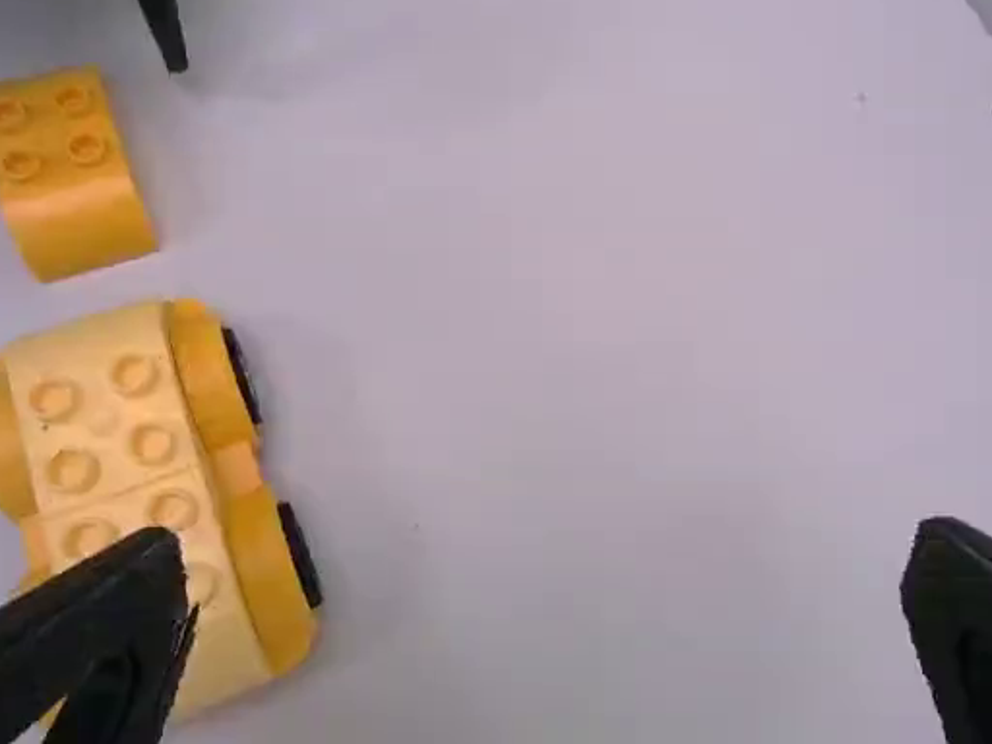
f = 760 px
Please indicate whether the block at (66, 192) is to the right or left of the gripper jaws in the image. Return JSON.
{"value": "left"}
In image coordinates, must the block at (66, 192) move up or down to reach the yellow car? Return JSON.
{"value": "down"}
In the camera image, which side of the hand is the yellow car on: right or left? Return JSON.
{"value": "left"}
